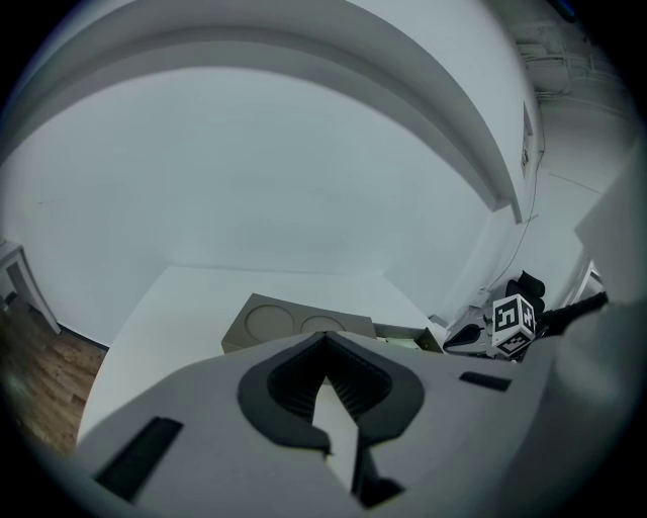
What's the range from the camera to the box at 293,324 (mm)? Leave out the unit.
240
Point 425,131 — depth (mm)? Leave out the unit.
397
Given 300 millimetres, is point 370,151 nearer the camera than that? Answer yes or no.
No.
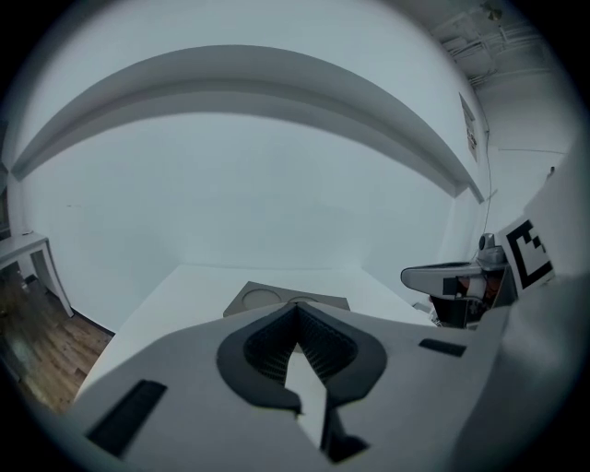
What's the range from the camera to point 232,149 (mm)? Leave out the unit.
398
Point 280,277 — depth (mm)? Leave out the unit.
486
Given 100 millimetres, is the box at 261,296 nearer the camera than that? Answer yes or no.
No.
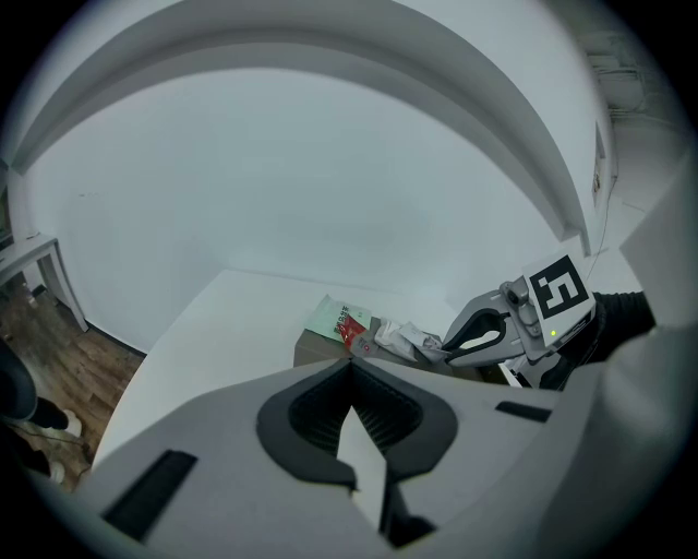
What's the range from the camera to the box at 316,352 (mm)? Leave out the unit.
204
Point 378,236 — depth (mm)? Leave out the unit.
463
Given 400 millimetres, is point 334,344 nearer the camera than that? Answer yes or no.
Yes.
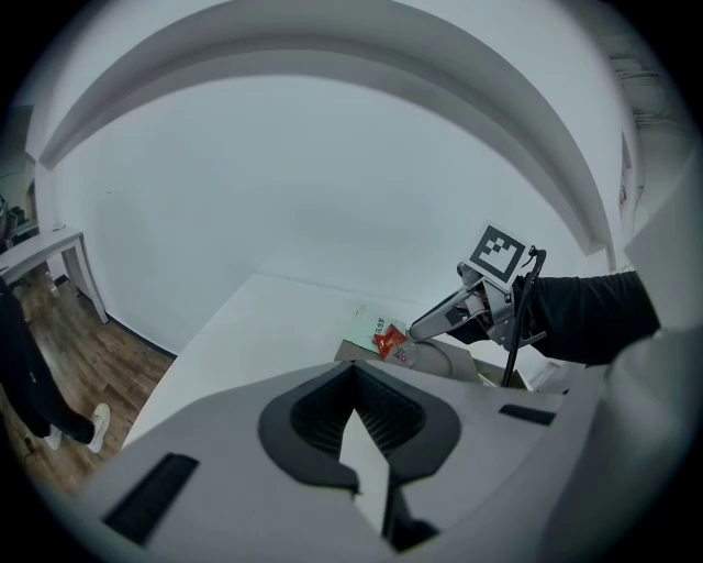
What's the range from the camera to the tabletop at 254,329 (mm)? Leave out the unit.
286
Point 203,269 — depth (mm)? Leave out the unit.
455
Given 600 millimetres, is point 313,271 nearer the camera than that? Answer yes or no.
Yes.
